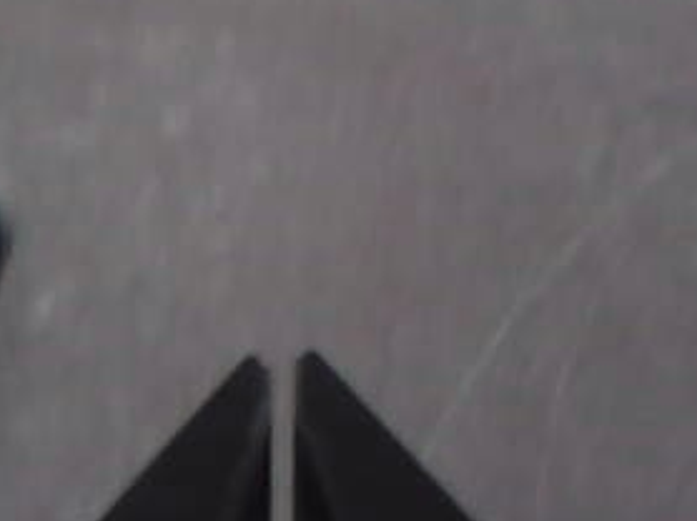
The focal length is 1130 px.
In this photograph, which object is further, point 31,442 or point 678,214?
point 678,214

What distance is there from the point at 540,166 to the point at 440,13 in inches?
6.34

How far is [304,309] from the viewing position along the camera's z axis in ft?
1.284

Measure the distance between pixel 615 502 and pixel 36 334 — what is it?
7.19 inches

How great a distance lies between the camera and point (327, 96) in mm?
521

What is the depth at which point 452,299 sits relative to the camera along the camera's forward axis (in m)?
0.408

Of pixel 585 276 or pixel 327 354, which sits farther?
pixel 585 276

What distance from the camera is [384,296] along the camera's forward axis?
0.404m

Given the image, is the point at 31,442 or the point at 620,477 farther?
the point at 620,477

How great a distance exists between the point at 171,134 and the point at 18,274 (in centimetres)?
11.4

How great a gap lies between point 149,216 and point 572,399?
166 millimetres

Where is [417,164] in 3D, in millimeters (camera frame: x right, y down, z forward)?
(29, -41, 481)

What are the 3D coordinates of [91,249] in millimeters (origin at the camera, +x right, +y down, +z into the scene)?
(-92, -4, 403)

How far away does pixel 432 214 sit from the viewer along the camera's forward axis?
451mm

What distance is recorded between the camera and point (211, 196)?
441 mm

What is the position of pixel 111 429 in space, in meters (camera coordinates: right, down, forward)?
(-0.069, 0.049, 0.334)

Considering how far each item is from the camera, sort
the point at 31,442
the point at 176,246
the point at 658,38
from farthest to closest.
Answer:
the point at 658,38 → the point at 176,246 → the point at 31,442

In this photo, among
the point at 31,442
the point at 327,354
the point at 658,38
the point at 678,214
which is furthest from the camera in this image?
the point at 658,38

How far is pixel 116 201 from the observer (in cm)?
42.9

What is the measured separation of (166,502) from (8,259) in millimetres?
318

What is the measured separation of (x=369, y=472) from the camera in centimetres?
9.7

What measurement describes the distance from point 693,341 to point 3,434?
232 mm

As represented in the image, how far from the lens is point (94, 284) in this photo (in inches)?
15.25
